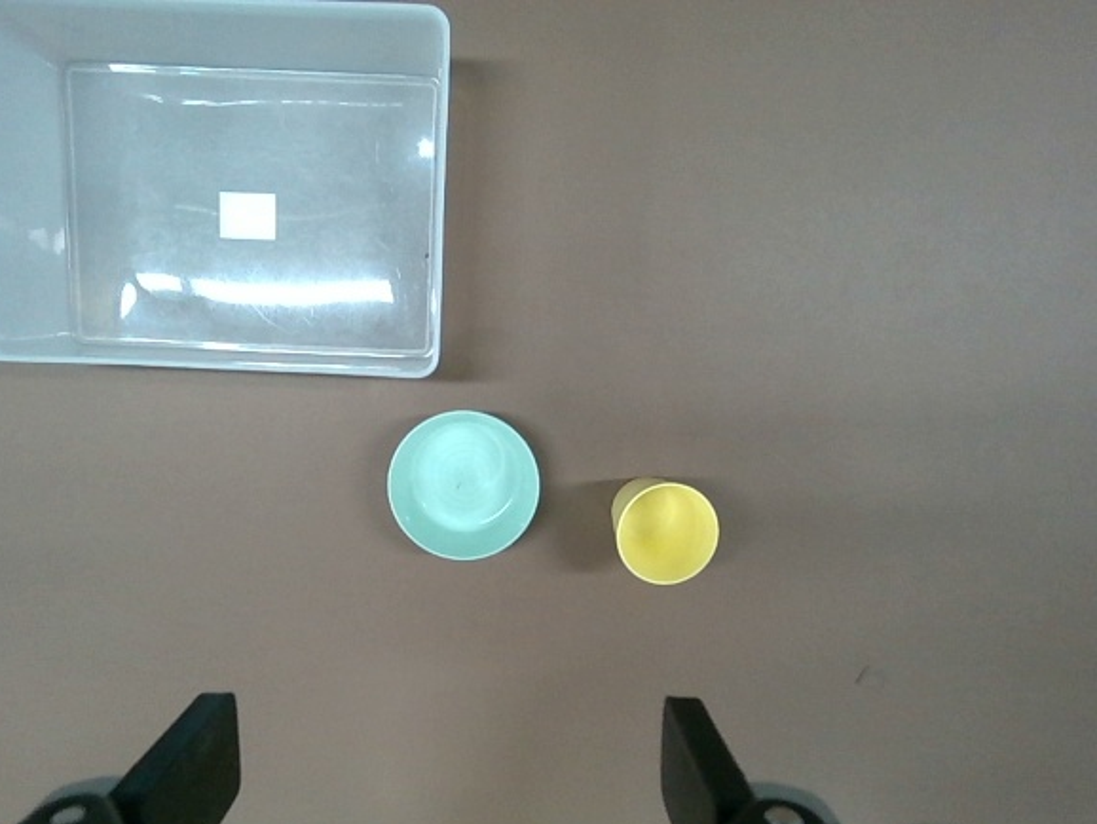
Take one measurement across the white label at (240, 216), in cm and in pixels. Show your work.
Real size ~ 4.6 cm
Edges: (219, 216), (276, 216)
Size in pixels = 276 - 219 = 57 px
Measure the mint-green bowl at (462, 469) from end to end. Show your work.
Real size ~ 12.3 cm
Edges: (388, 485), (538, 485)
Size in pixels = 538 - 388 = 150 px
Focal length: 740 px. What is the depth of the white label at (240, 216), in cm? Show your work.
Distance from the camera = focal length * real size / size in pixels = 740 * 4.6 / 57 = 59.7 cm
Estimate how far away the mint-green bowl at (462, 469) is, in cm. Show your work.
Distance from the camera = focal length * real size / size in pixels = 740 * 12.3 / 150 = 60.7 cm
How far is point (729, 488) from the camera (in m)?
0.63
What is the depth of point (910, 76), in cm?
57.3
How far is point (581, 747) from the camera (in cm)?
66.7
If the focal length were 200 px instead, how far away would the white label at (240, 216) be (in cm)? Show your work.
Distance from the camera = focal length * real size / size in pixels = 200 * 4.6 / 57 = 16.1 cm
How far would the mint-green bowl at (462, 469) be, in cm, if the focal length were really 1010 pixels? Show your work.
Distance from the camera = focal length * real size / size in pixels = 1010 * 12.3 / 150 = 82.8 cm
